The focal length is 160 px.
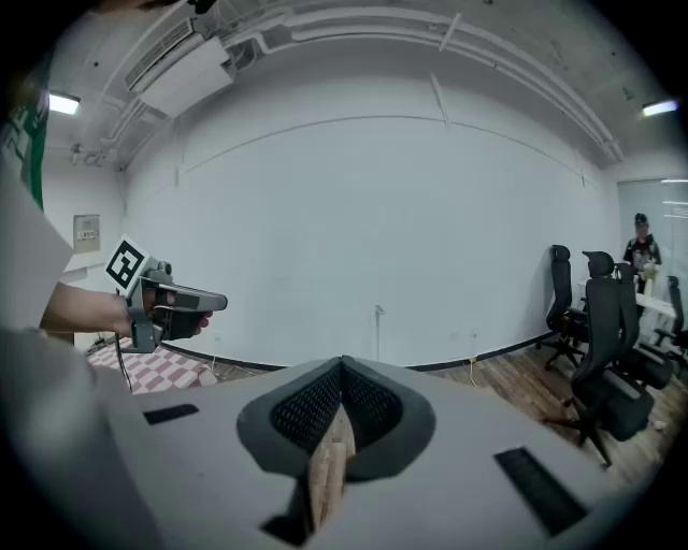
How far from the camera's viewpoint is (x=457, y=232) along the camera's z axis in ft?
3.390

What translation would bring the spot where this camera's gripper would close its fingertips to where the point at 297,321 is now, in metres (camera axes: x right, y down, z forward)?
(-0.358, 0.310, 1.160)

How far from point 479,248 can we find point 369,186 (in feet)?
3.189

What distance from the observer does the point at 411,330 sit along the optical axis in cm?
119.6

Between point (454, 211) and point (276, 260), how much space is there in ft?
4.532

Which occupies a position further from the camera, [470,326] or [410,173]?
[470,326]

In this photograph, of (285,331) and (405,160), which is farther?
(285,331)

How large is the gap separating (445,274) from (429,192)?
60.9cm

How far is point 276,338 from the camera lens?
131.7 cm

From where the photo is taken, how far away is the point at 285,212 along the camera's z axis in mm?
1123

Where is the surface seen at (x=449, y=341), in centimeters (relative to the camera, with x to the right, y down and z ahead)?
(91.2, 54.4, 118.1)

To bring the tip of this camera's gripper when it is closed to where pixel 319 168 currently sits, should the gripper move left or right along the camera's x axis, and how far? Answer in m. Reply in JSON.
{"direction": "left", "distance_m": 0.156}

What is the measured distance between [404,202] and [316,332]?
1.188 m

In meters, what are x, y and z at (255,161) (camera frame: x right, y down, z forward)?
(-0.710, -0.944, 1.070)

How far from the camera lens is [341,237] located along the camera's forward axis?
1.122 m

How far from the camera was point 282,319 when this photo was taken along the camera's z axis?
1276mm

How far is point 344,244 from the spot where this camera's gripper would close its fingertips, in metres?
1.060

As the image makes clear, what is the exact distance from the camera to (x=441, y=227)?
104.0 centimetres

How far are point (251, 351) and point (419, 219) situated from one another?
6.074 ft

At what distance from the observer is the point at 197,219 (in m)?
1.205

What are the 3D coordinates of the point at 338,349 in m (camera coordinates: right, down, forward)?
(-0.035, 0.602, 1.280)

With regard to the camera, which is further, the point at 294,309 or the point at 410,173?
the point at 294,309

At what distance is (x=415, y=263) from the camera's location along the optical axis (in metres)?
1.105

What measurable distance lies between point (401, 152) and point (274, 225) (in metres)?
1.086

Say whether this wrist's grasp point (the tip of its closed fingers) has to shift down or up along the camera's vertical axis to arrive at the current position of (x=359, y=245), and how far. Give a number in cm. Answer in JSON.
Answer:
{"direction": "up", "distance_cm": 27.4}
